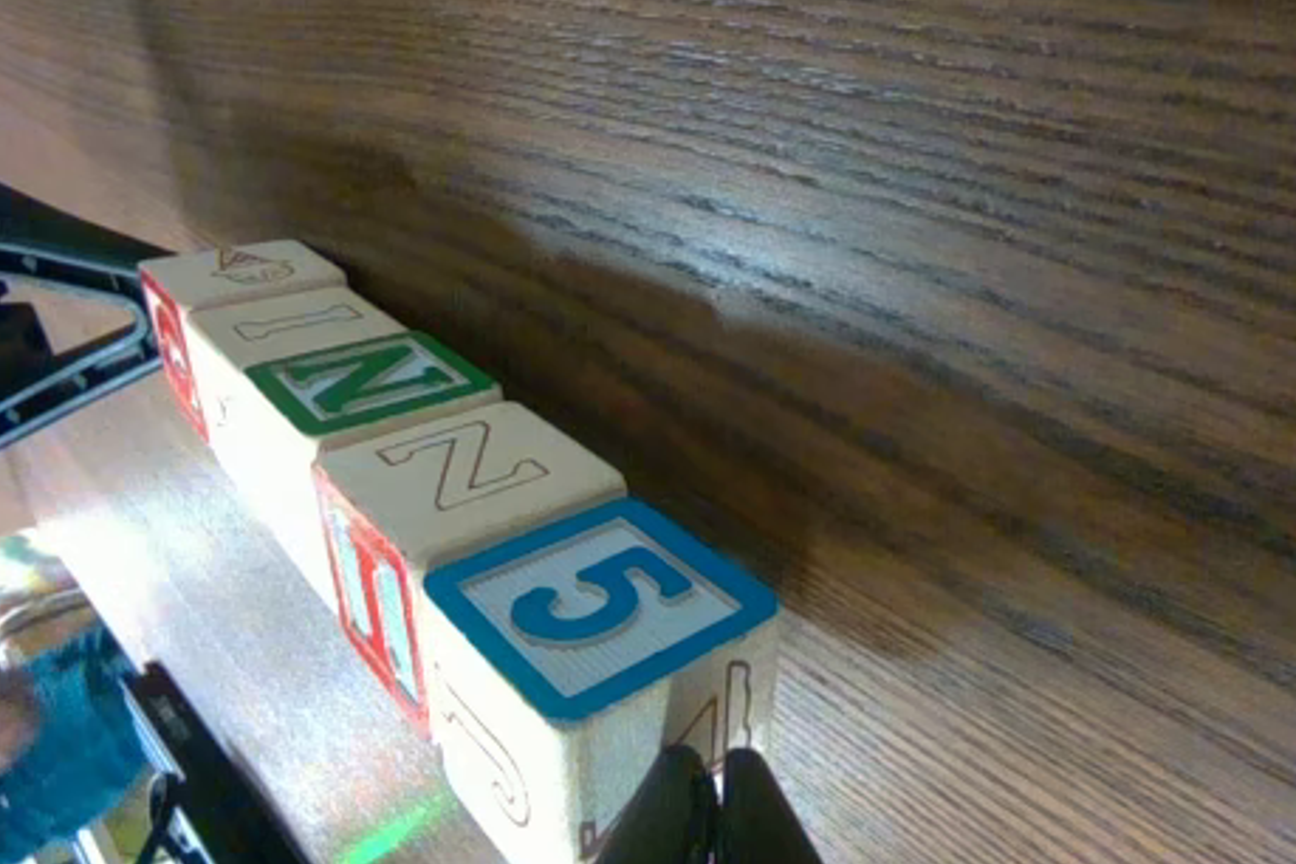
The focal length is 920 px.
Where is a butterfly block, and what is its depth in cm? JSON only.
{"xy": [594, 611], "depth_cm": 10.0}
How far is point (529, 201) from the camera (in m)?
0.13
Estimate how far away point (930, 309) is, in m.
0.09
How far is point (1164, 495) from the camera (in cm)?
8.1
